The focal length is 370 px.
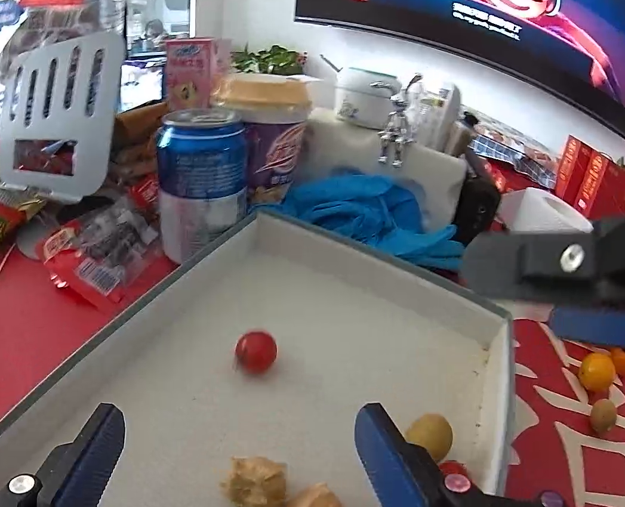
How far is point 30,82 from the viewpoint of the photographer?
22.5 centimetres

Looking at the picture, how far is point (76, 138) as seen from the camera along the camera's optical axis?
0.736ft

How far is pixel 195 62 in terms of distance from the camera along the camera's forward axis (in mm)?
269

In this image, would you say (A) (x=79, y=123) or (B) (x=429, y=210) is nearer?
(A) (x=79, y=123)

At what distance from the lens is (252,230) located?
28.0cm

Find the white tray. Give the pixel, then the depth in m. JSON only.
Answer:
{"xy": [502, 378], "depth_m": 0.192}

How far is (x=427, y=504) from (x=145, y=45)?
2.332 metres

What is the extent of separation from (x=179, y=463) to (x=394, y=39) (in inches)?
79.00

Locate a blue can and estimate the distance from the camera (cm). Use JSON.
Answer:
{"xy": [202, 181], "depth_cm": 22.7}

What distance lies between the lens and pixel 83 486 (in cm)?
6.1

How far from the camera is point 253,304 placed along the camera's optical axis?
24.1 cm

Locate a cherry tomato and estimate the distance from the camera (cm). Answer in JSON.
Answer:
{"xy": [255, 351], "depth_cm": 18.1}

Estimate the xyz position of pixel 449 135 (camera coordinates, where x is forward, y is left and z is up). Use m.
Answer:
(0.300, -0.124, 0.107)

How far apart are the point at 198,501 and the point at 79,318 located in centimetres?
15.1

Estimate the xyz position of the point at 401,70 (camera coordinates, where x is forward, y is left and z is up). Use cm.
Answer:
(172.4, -50.1, 96.3)

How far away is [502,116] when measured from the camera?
167.4 cm

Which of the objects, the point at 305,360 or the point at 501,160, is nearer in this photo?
the point at 305,360

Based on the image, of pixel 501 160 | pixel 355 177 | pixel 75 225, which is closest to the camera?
pixel 75 225

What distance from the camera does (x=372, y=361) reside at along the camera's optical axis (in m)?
0.219

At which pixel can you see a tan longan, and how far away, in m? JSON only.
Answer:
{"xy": [430, 436], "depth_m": 0.154}

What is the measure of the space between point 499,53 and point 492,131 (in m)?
0.477
